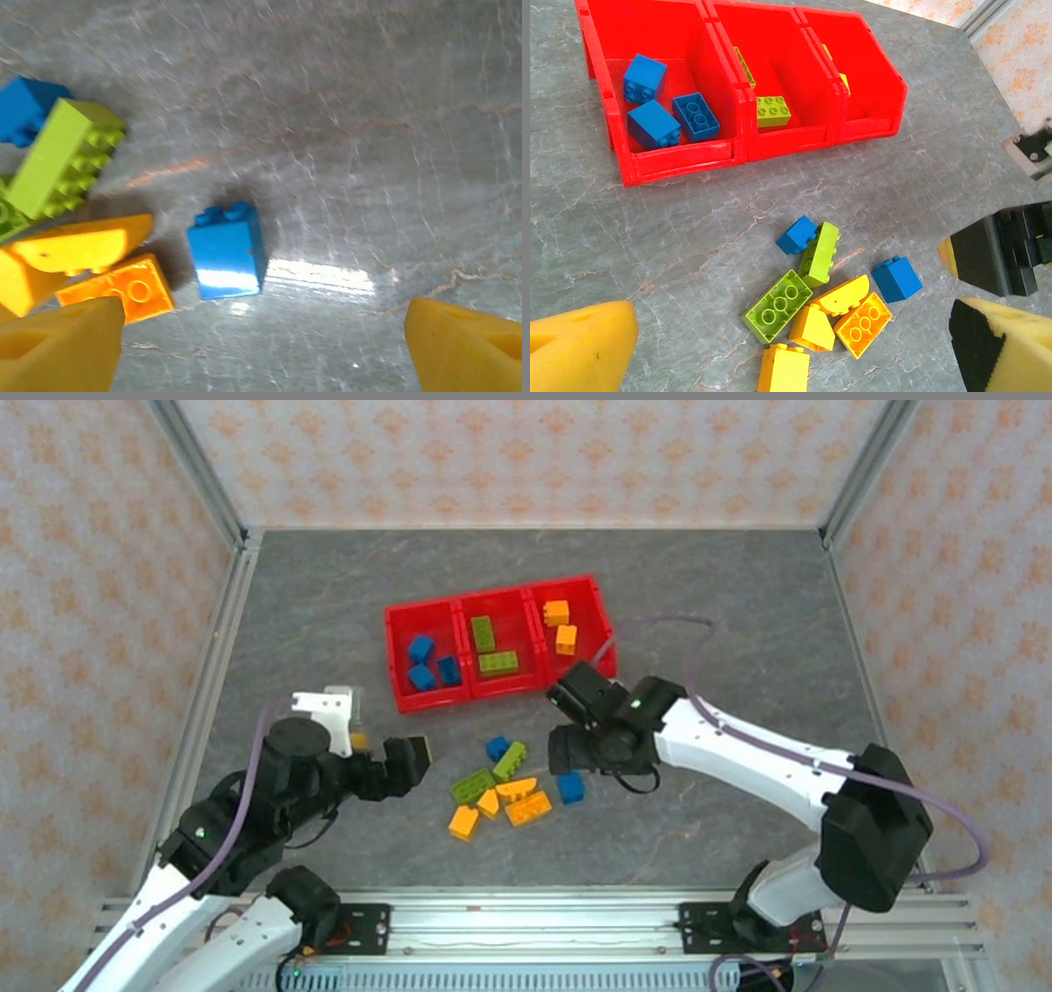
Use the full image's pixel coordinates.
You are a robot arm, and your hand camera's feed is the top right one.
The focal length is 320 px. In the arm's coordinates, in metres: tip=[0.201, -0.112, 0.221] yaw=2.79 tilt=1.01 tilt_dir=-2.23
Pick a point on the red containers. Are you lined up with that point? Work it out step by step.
Red containers: at (677, 159)
Going straight down, the gripper lands at: (684, 347)
Error right in the image ~ -0.034 m
Error up in the image ~ 0.155 m
Image right, in the arm's axes = (cos(yaw), sin(yaw)) = (cos(2.79), sin(2.79)) = (-0.939, 0.344)
Image up, in the arm's axes = (-sin(yaw), cos(yaw)) = (-0.344, -0.939)
Move = error right * image right + error up * image up = -0.034 * (-0.939, 0.344) + 0.155 * (-0.344, -0.939) = (-0.021, -0.157) m
Goal = tip + move = (0.201, -0.112) + (-0.021, -0.157) = (0.180, -0.269) m
Length of the move = sqrt((-0.021)**2 + (-0.157)**2) = 0.158 m
Lined up (within 0.02 m)? 0.158 >= 0.02, so no
